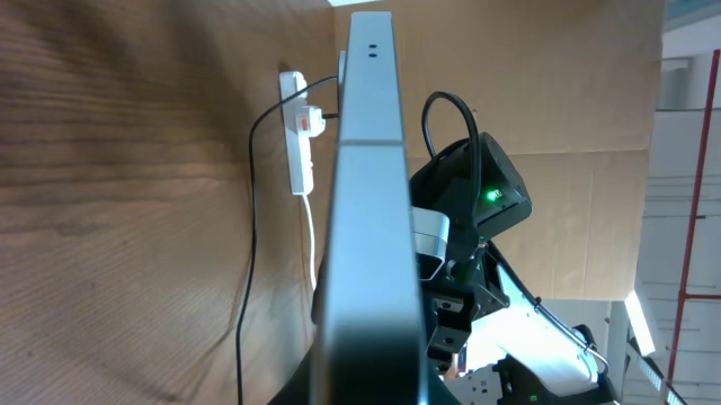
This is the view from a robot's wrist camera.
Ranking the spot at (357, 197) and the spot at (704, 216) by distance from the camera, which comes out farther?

the spot at (704, 216)

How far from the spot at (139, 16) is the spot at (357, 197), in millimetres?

327 mm

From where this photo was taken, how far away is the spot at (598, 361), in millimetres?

385 mm

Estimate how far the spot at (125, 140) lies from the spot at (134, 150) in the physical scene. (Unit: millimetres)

11 mm

